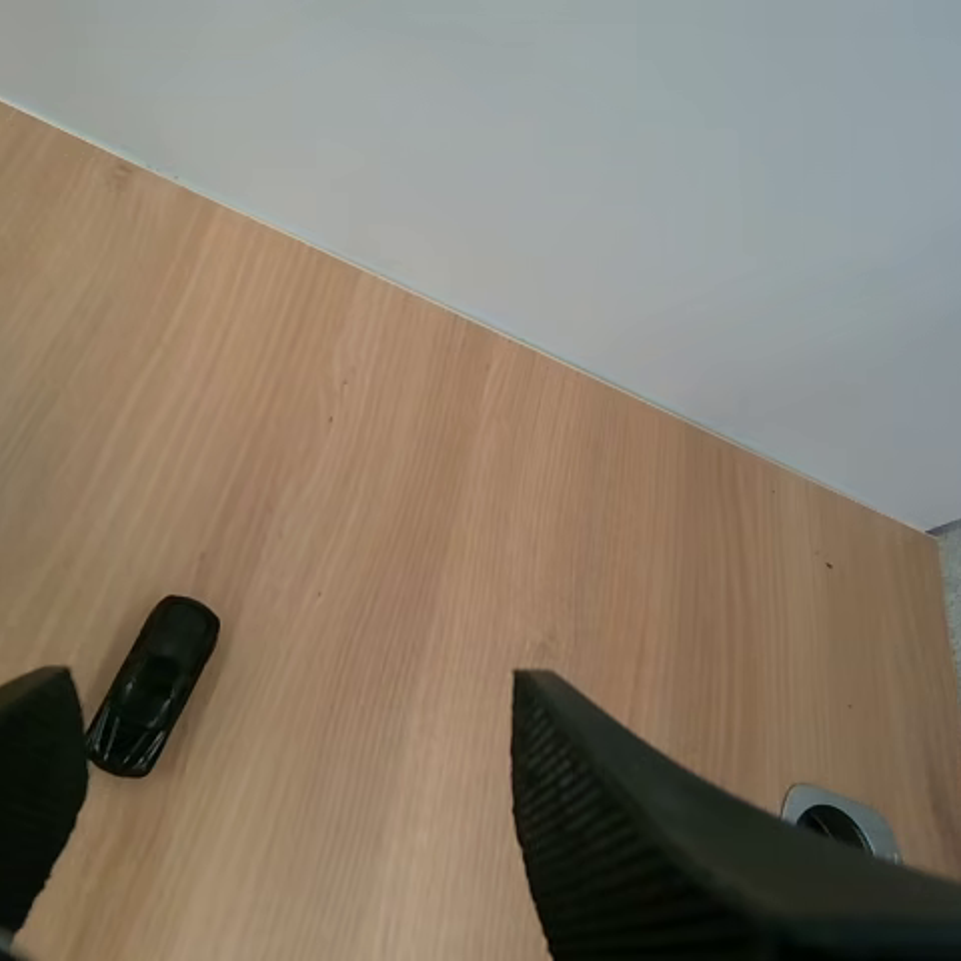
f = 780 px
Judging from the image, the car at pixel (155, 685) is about 7 cm long.
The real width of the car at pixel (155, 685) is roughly 3 cm.
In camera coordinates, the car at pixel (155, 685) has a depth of 28 cm.
